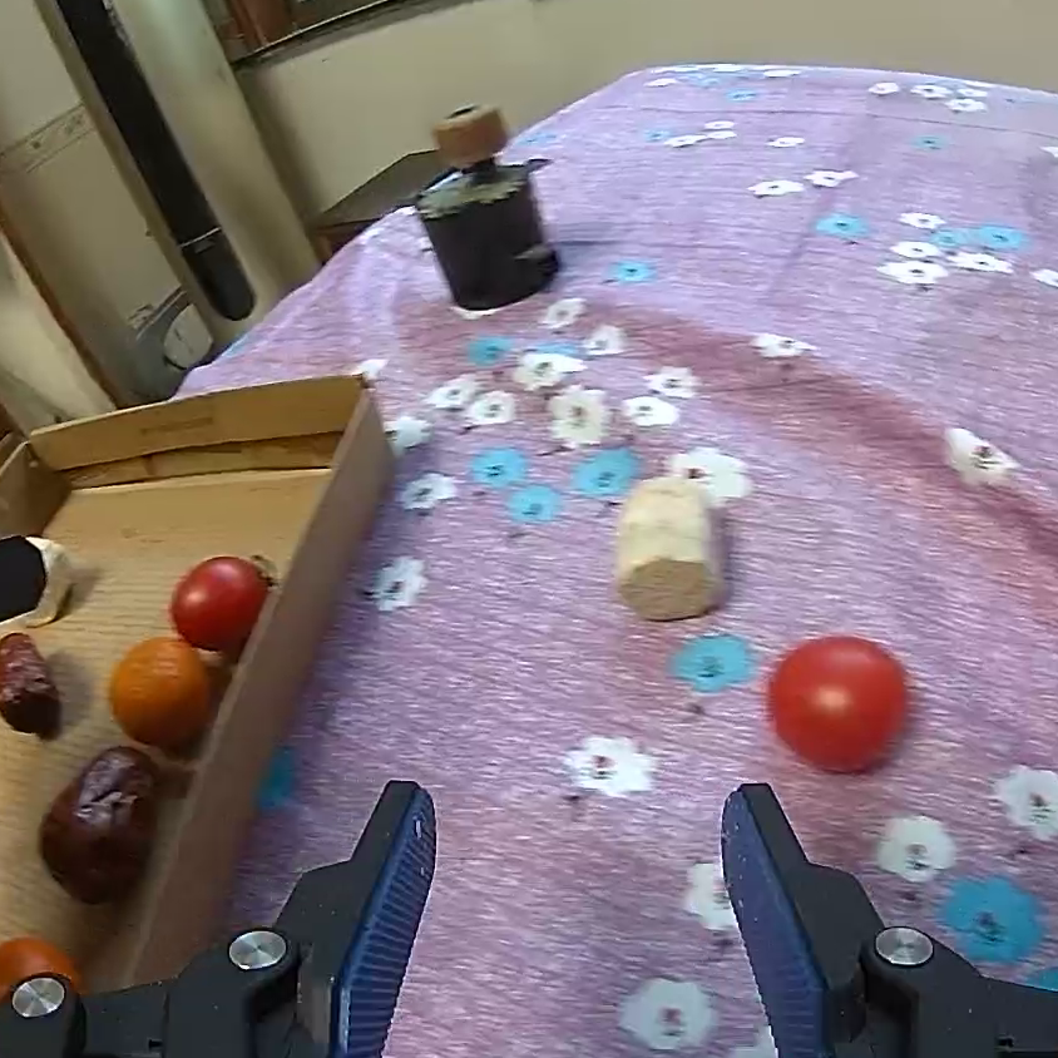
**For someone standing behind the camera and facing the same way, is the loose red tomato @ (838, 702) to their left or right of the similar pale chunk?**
right

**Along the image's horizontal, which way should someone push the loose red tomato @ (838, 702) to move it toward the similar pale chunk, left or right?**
left

